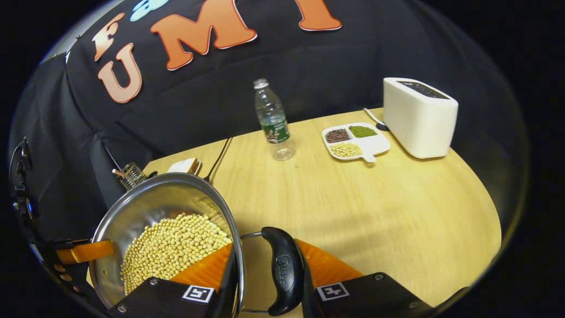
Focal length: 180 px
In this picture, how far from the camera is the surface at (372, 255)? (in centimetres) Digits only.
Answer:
19.7
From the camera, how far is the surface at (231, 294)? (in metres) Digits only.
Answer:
0.065
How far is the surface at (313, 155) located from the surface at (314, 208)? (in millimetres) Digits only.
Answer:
176
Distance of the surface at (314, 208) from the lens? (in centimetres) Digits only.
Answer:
30.3
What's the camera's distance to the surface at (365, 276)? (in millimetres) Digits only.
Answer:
64
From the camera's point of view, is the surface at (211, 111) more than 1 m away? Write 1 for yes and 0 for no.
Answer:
0
